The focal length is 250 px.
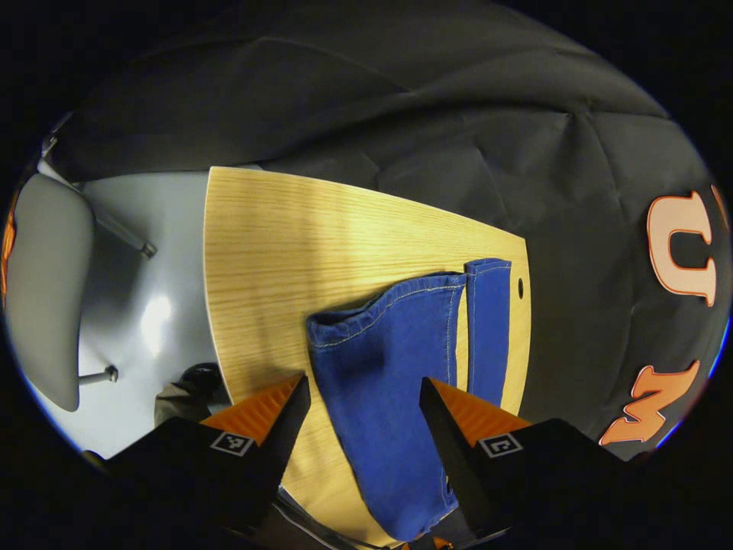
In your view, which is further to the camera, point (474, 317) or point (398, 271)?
point (474, 317)

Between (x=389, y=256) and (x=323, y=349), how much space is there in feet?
0.372

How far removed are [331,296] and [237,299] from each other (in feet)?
0.223

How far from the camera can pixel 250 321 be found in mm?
132

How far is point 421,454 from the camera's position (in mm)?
216

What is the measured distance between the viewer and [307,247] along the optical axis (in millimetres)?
164

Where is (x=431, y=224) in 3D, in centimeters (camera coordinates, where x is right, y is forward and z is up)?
(7.6, 27.4, 6.8)

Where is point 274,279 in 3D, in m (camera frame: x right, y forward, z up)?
(-0.058, 0.146, -0.003)

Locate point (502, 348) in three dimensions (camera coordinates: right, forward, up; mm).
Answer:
(283, 429, -172)

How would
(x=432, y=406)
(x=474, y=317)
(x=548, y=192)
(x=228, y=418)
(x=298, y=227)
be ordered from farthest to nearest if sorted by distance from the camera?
(x=548, y=192)
(x=474, y=317)
(x=298, y=227)
(x=432, y=406)
(x=228, y=418)

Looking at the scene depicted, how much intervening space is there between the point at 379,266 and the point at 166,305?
3.015 ft

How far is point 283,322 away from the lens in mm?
147

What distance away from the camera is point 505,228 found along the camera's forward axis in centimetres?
73.4

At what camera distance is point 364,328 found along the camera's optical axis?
0.572 ft

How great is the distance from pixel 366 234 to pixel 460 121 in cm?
66.1

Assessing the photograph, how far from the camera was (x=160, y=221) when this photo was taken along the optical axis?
2.252 ft

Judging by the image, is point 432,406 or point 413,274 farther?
point 413,274

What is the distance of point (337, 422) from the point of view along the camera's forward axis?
0.153m

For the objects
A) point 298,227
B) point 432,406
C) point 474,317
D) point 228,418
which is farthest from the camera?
point 474,317

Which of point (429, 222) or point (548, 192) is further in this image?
point (548, 192)

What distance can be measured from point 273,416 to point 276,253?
108 mm

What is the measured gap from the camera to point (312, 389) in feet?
0.496

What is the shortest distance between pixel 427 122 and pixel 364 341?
725 mm
